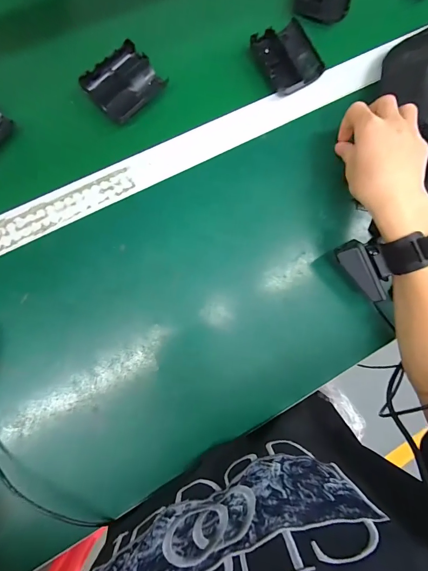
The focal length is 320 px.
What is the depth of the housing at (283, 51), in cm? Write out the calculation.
Endpoints: (268, 28), (303, 87)
Physical size ≈ 8.7 cm
Apparent size = √((303 - 268)² + (87 - 28)²) = 69 px
Depth = focal length · physical size / apparent size = 320 · 8.7 / 69 = 40.3 cm
